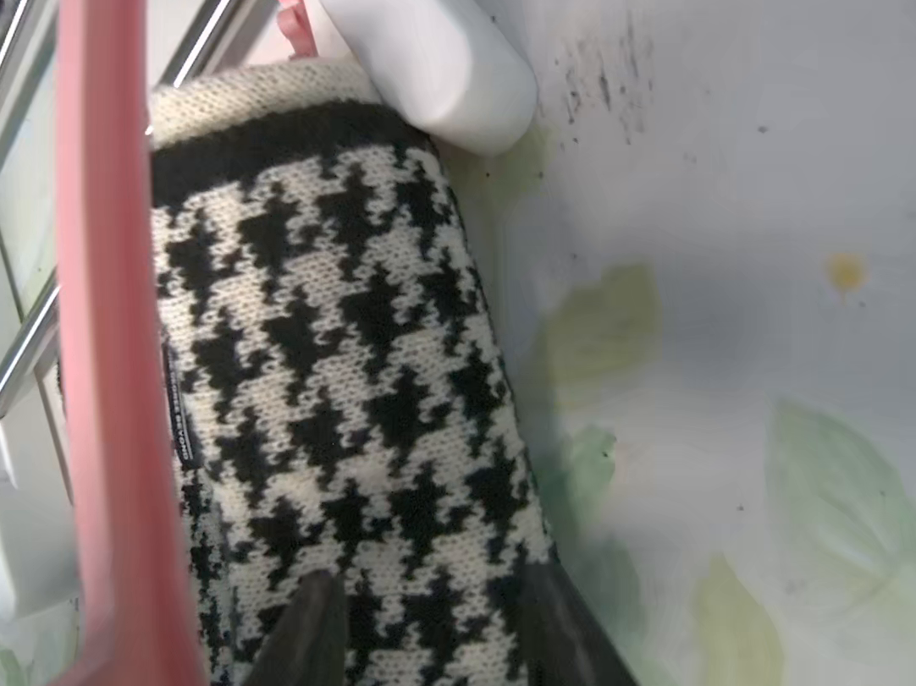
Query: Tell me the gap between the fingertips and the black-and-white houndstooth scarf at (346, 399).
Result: approx 54 millimetres
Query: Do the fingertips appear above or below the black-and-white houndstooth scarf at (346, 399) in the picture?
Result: below
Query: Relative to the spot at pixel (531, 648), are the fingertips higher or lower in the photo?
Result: higher
